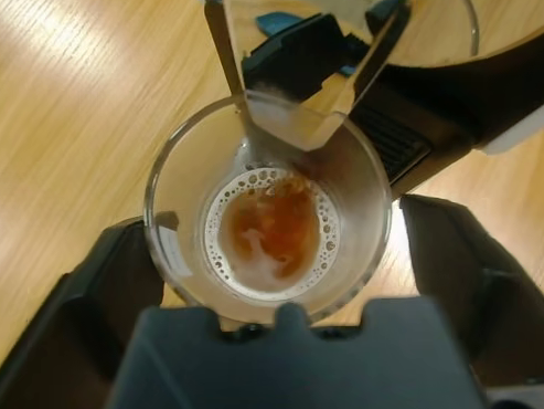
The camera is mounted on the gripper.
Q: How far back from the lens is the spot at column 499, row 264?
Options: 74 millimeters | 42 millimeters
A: 74 millimeters
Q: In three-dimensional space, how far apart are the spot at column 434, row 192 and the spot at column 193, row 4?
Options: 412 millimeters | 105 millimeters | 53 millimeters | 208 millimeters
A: 208 millimeters
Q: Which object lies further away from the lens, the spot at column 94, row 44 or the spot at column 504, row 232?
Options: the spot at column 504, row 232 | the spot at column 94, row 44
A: the spot at column 94, row 44
